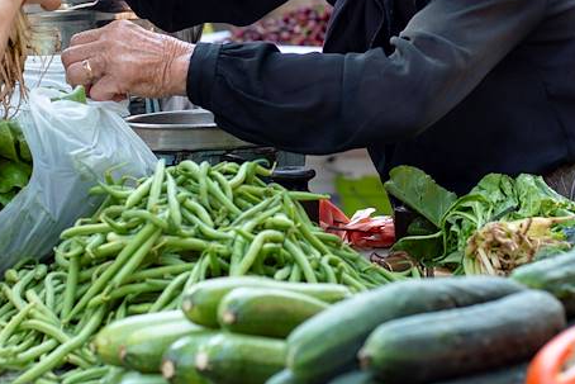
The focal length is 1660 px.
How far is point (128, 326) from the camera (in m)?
2.523
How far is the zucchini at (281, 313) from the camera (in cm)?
235.0
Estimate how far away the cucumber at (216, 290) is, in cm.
243.4
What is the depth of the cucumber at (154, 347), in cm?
245.5
